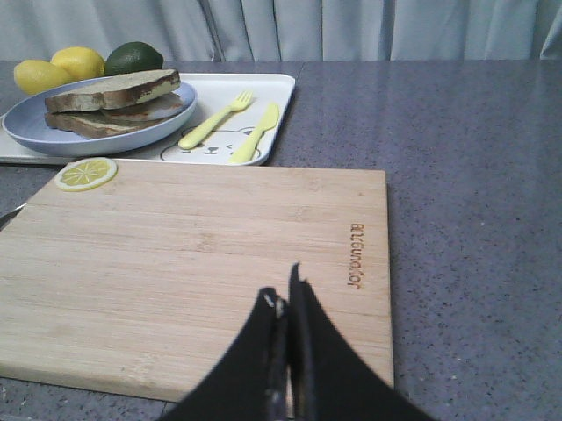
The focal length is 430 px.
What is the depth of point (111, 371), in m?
0.254
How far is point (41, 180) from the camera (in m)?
0.464
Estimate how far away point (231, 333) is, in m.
0.270
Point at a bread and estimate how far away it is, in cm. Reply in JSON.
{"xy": [119, 91], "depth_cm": 45.8}
